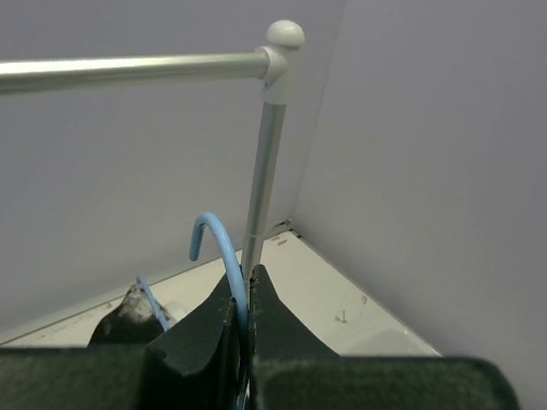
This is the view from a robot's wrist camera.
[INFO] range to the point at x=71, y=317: 0.704 m.
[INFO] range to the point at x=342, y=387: 0.032 m.
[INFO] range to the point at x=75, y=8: 0.499 m.
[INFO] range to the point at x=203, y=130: 0.724 m.
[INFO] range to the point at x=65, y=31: 0.505 m.
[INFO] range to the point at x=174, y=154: 0.710 m.
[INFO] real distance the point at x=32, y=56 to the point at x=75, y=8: 0.076 m.
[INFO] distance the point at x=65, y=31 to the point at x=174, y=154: 0.252 m.
